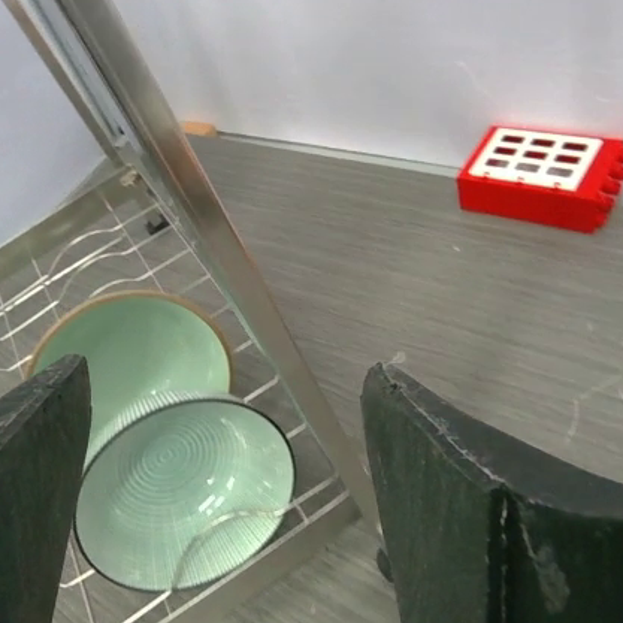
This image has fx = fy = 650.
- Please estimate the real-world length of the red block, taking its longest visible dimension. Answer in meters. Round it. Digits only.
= 0.10
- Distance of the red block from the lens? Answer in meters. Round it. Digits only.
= 0.44
